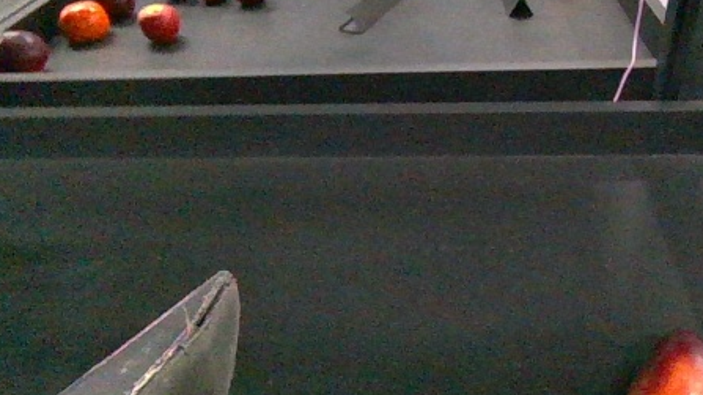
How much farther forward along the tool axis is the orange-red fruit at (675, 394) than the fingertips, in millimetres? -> approximately 247 millimetres
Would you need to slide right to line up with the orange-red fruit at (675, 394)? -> yes
